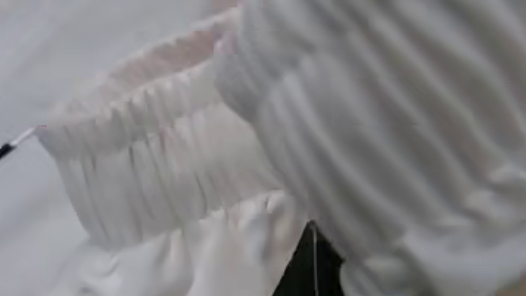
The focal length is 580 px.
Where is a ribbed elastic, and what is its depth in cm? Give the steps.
Position in the image: (152, 155)
Edge pixels: (127, 60), (192, 221)
Size in the image = sqrt((192 - 127)^2 + (221 - 60)^2) = 174 px
Physical size: about 3.7 cm
Distance = focal length * physical size / size in the image = 580 * 3.7 / 174 = 12.3 cm
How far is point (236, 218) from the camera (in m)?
0.12
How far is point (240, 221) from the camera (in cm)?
11.7
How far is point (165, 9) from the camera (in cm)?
22.7
